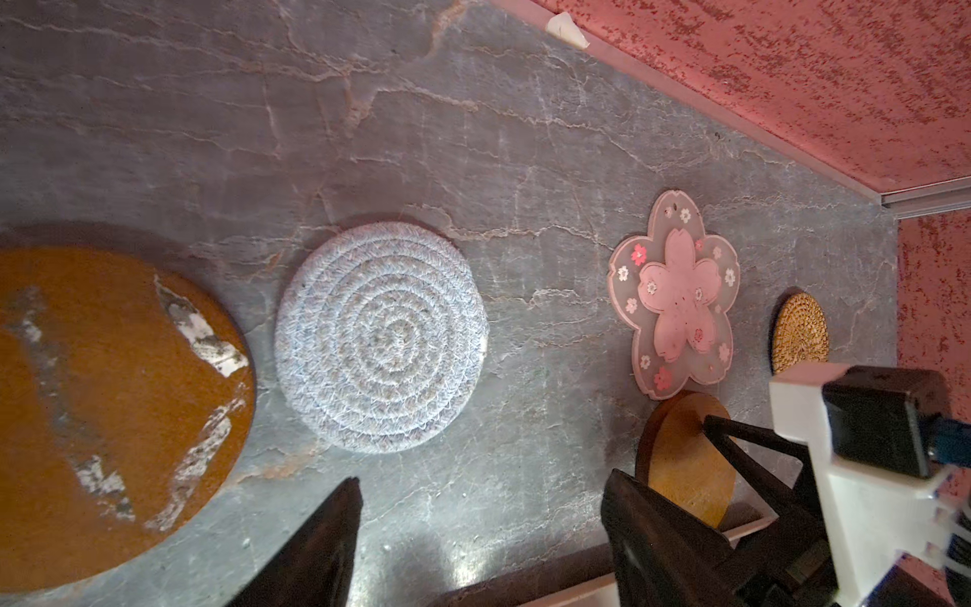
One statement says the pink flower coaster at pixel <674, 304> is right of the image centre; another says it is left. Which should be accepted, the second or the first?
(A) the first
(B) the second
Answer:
(A)
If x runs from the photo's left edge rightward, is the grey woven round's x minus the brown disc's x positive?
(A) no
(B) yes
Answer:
(A)
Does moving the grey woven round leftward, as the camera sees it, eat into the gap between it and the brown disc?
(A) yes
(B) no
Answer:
(B)
